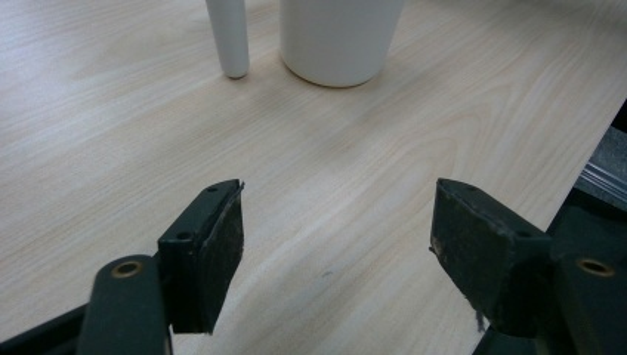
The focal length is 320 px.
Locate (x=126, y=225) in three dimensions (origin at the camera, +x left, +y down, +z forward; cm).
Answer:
(8.0, 2.0, 13.7)

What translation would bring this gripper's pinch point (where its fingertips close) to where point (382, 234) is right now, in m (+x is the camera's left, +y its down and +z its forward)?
(-0.021, 0.018, 0.031)

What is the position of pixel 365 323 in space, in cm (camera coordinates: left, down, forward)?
(-2.0, 5.5, 12.2)

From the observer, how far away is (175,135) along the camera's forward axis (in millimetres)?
168

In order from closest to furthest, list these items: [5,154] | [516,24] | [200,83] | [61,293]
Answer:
1. [61,293]
2. [5,154]
3. [200,83]
4. [516,24]

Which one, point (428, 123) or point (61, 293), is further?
point (428, 123)

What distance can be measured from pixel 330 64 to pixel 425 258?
0.118 metres

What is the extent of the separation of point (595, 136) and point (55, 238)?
293mm

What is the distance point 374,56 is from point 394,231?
0.350 feet

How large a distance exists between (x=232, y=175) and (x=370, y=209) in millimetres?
68

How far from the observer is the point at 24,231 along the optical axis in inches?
5.16

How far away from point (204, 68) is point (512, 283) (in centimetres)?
19.8

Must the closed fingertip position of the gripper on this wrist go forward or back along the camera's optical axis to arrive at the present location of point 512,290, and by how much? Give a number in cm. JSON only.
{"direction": "back", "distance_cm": 4.7}

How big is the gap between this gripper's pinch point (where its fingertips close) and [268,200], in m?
0.048

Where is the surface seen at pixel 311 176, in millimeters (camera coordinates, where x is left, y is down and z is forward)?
(1, -1, 160)

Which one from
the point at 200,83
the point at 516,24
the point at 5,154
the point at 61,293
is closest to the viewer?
the point at 61,293

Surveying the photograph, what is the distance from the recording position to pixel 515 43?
0.257 metres

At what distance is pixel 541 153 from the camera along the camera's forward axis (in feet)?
0.607

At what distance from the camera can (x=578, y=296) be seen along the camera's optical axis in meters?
0.054

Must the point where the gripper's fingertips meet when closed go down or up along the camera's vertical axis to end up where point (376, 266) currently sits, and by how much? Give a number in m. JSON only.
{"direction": "down", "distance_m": 0.030}

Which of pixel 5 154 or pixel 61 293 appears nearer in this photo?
pixel 61 293

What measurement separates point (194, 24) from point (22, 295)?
19.4cm

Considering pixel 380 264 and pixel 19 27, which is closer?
pixel 380 264

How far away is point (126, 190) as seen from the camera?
0.482 feet

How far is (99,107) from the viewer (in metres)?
0.176

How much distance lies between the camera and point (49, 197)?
0.463 feet

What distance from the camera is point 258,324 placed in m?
0.118
